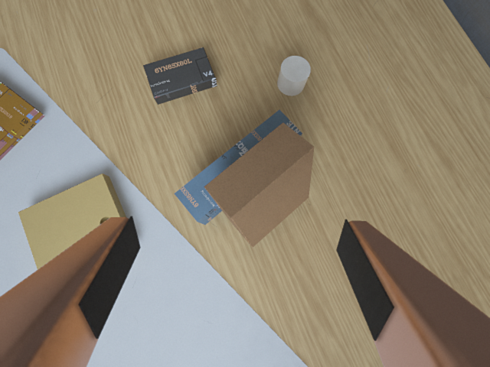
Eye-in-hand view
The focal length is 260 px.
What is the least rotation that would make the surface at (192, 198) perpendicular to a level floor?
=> Approx. 90°
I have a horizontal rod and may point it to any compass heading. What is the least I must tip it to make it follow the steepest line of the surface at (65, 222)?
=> Approx. 0°
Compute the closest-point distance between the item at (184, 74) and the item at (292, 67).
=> Approx. 2.8 inches
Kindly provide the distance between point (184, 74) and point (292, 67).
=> Approx. 4.6 inches
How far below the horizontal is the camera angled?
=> Approx. 78°
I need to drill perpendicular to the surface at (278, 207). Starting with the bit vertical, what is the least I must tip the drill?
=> Approx. 72°
